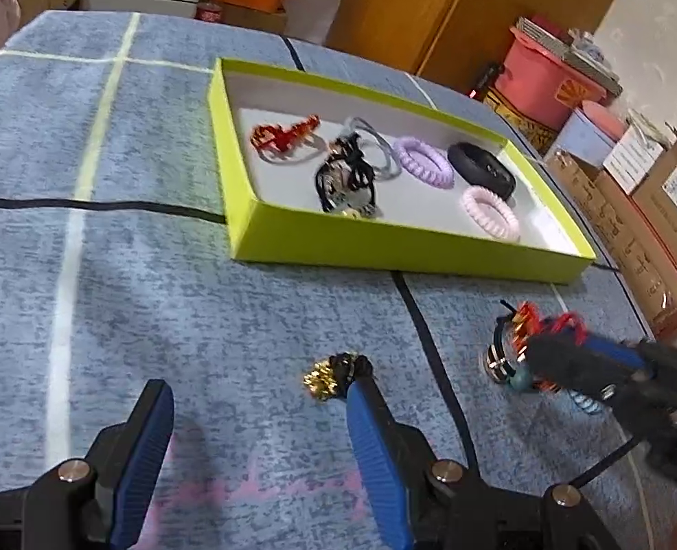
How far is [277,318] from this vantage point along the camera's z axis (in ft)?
0.556

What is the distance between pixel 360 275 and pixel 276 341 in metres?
0.062

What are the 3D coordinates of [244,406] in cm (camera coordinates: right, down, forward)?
(-3.2, 4.6, 14.1)

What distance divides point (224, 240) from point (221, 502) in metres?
0.113

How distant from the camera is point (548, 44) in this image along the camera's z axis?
91.9cm

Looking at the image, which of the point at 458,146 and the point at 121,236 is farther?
the point at 458,146

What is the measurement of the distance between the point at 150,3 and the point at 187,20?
995 mm

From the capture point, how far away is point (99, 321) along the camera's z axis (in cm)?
13.2

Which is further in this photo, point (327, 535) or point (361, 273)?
point (361, 273)

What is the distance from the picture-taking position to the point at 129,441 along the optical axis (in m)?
0.079

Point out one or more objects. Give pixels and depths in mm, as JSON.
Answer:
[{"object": "blue checked cloth", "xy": [4, 246], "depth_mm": 128}, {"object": "small gold-and-black trinket", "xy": [334, 374], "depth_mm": 157}]

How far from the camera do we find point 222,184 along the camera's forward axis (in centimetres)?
21.0

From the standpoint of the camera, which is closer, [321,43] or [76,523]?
[76,523]

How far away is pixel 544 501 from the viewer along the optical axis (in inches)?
2.87

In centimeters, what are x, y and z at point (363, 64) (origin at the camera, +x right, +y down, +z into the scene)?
(3.5, -22.8, 42.3)

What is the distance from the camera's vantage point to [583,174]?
2.476 ft

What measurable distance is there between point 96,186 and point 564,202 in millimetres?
453

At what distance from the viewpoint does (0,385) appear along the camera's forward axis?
0.100 metres
